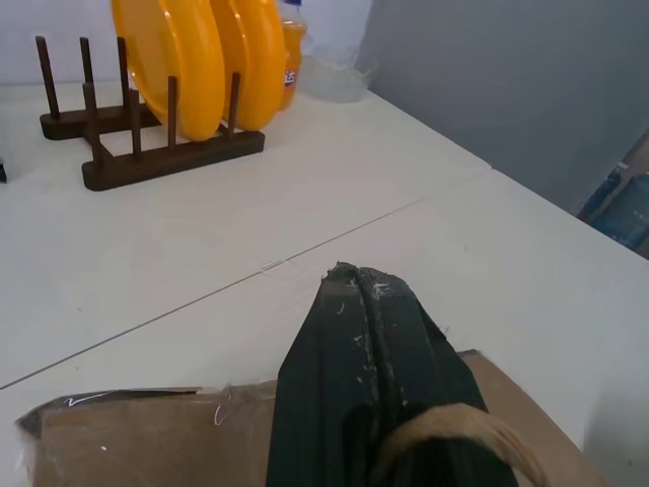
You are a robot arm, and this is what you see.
Q1. Estimate depth: pixel <179, 195>.
A. 20.1 cm
B. 10.6 cm
C. 38.3 cm
A1. C.

Q2. I'd like the distance from the camera to pixel <128, 190>.
A. 37.1 cm
B. 21.4 cm
A2. A.

Q3. Camera distance of pixel <463, 262>?
A. 41.6 cm
B. 21.8 cm
A3. A.

Q4. which is nearer, pixel <174, 379> or pixel <177, 63>
A. pixel <174, 379>
B. pixel <177, 63>
A4. A.

Q5. I'd like the distance from the camera to pixel <179, 26>.
A. 32.3 cm
B. 134.8 cm
C. 66.0 cm
D. 275.7 cm
A5. A.

Q6. I need to know if pixel <189, 69> is closer than 70 cm to the camera.
A. Yes
B. No
A6. A.

